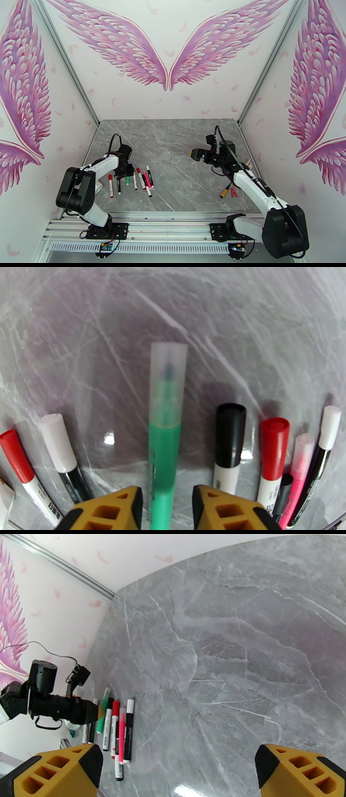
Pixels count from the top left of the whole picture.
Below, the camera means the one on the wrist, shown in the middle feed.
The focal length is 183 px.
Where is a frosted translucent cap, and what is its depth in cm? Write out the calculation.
Position in the image: (168, 384)
Edges: (162, 426), (170, 342)
Size in the image = sqrt((170 - 162)^2 + (426 - 342)^2) = 84 px
True size ≈ 3.6 cm
Depth = focal length * true size / size in the image = 183 * 3.6 / 84 = 7.8 cm
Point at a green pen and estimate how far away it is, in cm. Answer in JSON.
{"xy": [164, 457], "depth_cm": 8.3}
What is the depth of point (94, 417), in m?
0.091
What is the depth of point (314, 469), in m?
0.103
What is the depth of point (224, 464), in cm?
8.7
